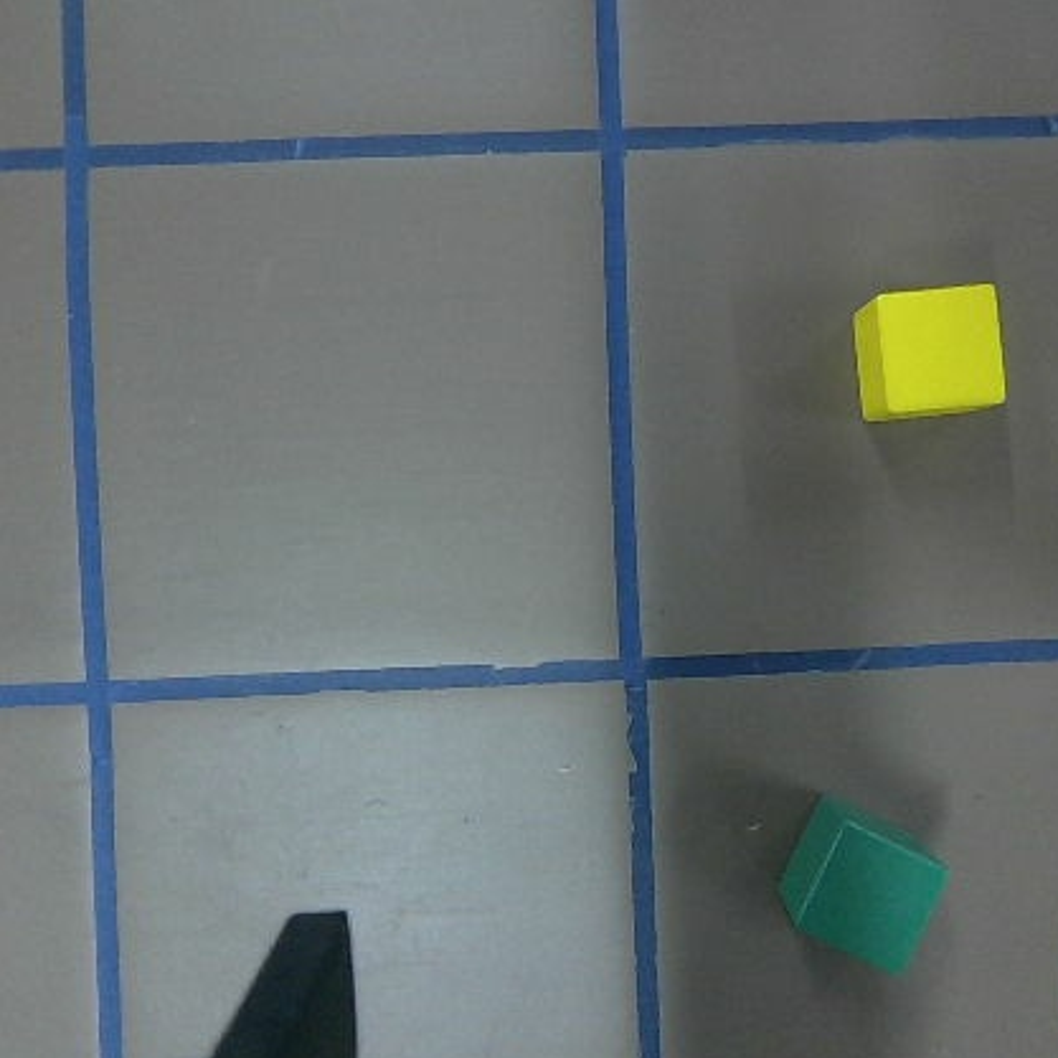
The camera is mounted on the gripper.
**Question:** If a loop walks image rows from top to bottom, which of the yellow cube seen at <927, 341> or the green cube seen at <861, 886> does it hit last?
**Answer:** the green cube

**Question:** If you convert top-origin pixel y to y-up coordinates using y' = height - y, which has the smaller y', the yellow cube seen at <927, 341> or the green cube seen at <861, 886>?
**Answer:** the green cube

